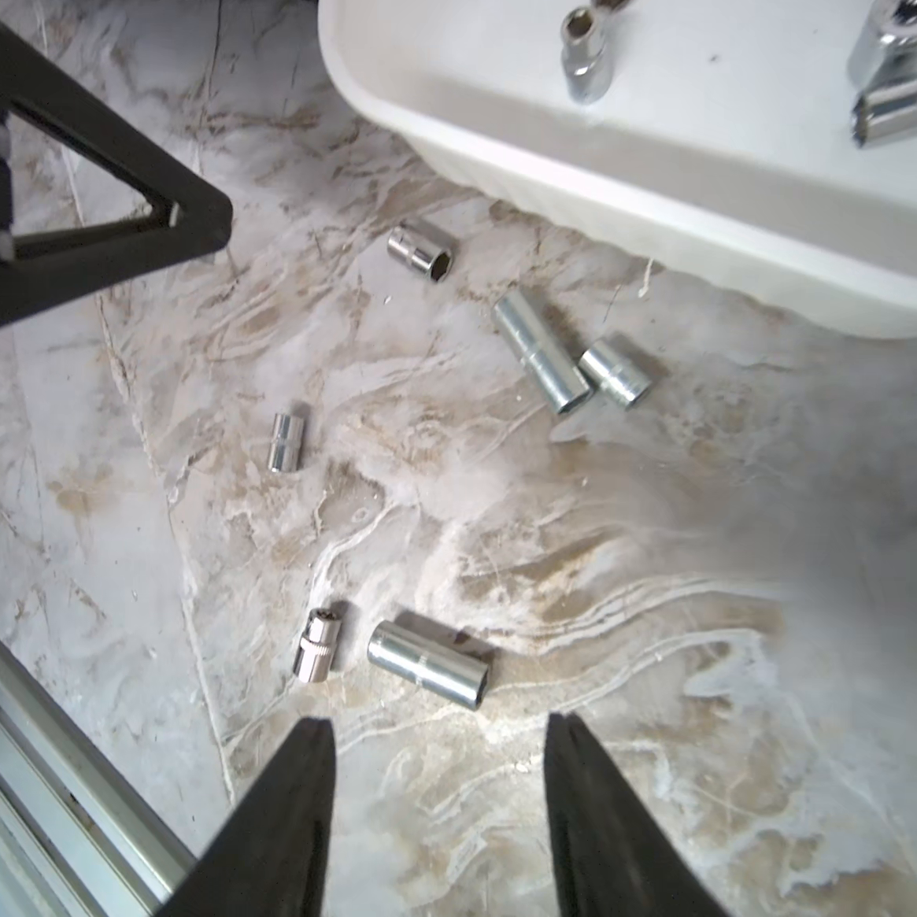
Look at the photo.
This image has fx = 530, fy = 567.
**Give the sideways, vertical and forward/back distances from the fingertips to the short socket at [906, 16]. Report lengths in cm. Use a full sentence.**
In the tool frame, the short socket at [906, 16] is offset from the fingertips by 14 centimetres right, 12 centimetres up and 14 centimetres forward.

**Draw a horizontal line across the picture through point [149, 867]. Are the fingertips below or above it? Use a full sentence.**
The fingertips appear above point [149, 867] in the picture.

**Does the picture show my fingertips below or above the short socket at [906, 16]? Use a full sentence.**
In the picture, the fingertips are below the short socket at [906, 16].

